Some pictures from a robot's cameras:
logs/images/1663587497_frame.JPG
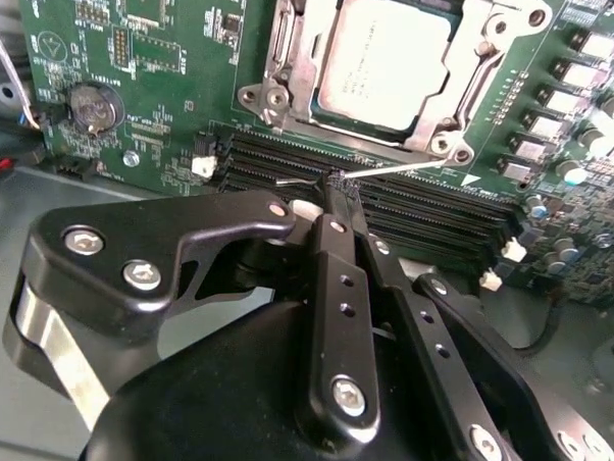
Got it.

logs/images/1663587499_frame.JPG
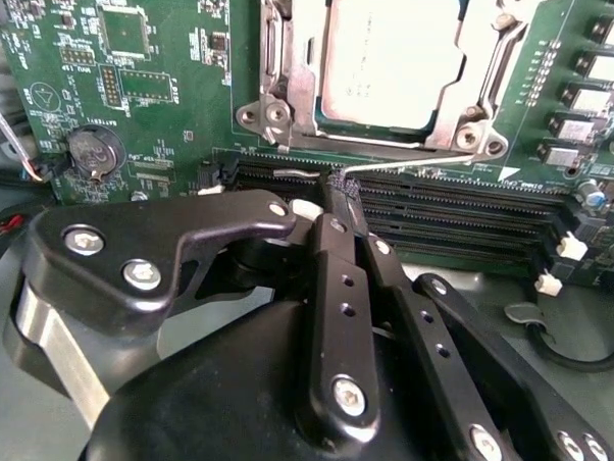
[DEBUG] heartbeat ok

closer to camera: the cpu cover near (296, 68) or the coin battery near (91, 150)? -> the cpu cover
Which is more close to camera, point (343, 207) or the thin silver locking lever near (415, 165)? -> point (343, 207)
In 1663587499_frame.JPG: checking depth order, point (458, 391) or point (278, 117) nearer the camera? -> point (458, 391)
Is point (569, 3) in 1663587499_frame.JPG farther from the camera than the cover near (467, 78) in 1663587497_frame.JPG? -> no
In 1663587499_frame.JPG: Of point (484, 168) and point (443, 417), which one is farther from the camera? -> point (484, 168)
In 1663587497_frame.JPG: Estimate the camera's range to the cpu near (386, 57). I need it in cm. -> 14 cm
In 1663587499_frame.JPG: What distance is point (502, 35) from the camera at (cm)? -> 12 cm
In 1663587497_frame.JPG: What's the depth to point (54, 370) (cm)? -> 8 cm
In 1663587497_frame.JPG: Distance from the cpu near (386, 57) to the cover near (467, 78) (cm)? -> 3 cm
